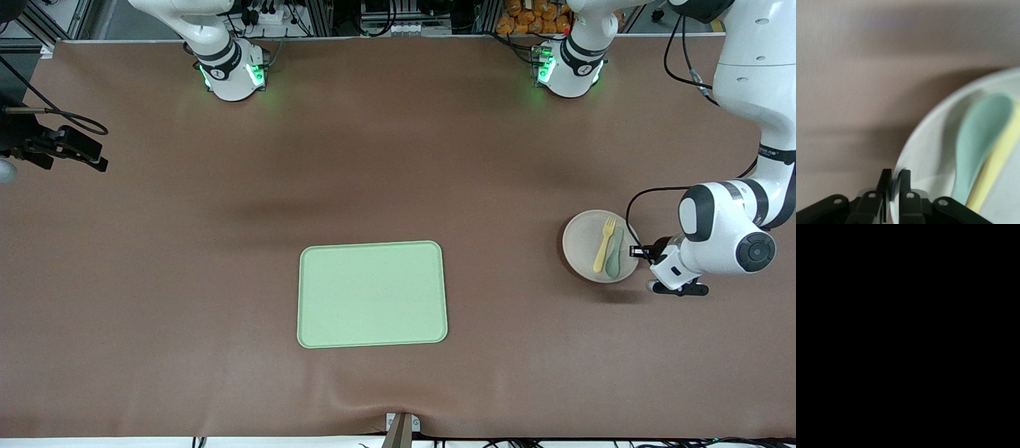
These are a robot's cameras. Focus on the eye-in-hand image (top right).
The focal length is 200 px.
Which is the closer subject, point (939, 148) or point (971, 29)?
point (971, 29)

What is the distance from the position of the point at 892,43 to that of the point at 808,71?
69 mm

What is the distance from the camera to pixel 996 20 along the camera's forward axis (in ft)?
0.462

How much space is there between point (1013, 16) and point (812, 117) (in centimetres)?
17.4

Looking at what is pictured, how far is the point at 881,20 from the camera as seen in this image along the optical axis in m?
0.140

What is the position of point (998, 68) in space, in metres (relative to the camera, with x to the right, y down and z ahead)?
(0.071, -0.034, 0.154)

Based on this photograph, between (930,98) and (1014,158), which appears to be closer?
(930,98)

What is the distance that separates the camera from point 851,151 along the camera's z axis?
6.98 inches

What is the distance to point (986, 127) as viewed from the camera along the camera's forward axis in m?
0.161

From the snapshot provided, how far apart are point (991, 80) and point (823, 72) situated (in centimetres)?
12.7

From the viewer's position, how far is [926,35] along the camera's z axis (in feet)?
0.469

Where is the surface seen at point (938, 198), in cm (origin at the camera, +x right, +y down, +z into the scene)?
(1.8, 5.2, 11.6)

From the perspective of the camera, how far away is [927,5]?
0.447 feet

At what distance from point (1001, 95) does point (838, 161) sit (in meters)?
0.152

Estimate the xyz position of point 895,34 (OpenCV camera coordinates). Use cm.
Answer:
(-0.9, -5.6, 14.2)

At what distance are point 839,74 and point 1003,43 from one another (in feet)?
0.417

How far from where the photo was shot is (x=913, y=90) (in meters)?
0.158

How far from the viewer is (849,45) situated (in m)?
0.144

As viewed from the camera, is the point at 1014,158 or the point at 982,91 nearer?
the point at 982,91

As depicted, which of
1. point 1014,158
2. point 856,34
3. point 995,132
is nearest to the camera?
point 856,34

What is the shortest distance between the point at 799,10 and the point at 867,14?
47mm

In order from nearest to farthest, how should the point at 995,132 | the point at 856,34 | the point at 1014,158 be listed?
the point at 856,34 → the point at 995,132 → the point at 1014,158

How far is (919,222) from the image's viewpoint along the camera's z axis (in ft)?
0.293
